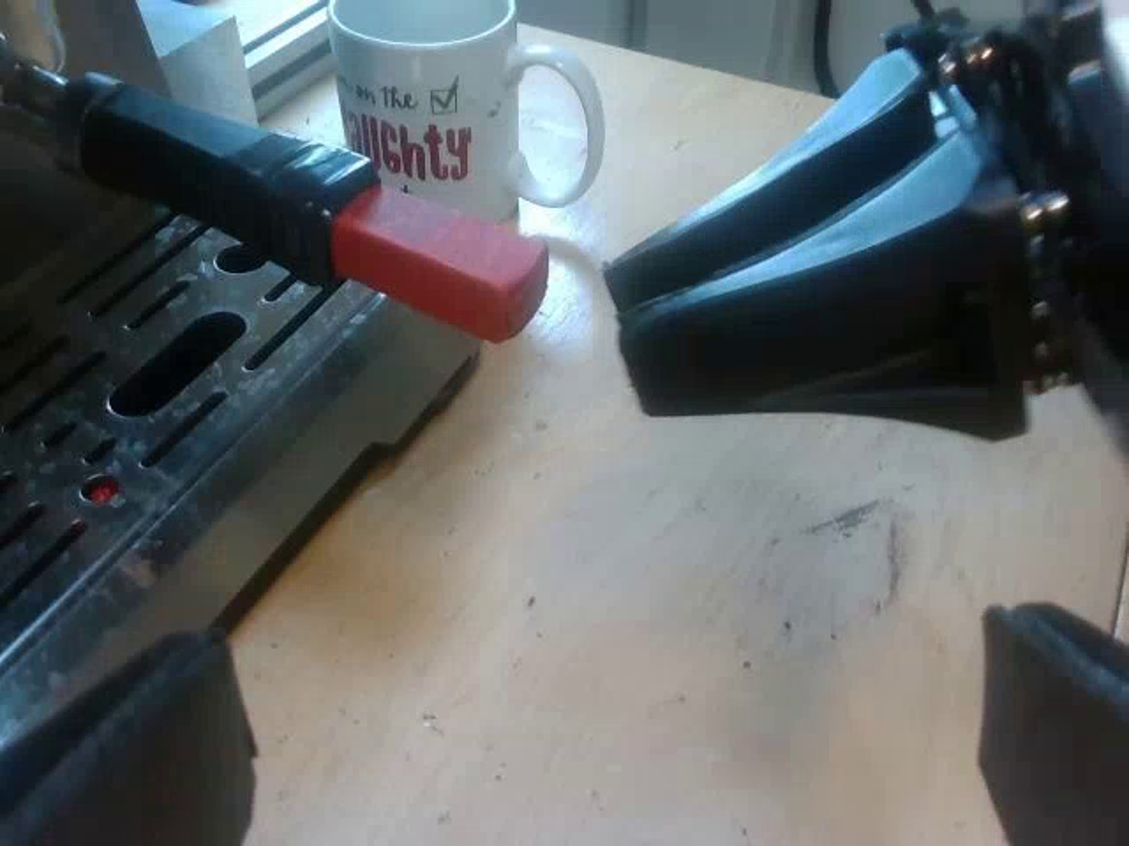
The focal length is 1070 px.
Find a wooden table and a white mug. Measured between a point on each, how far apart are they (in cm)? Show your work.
Wooden table: pixel (706, 582), depth ≈ 36.4 cm
White mug: pixel (424, 106), depth ≈ 45.3 cm
Offset across the image ≈ 21.9 cm
Depth offset = 45.3 - 36.4 = 8.9 cm
Straight-line distance = √(offset across the image² + depth offset²) = √(21.9² + 8.9²) = 23.6 cm
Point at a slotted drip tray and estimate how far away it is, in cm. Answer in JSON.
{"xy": [159, 406], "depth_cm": 34.8}
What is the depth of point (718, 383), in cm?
20.5
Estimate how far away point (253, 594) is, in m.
0.354
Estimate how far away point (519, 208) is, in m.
0.525
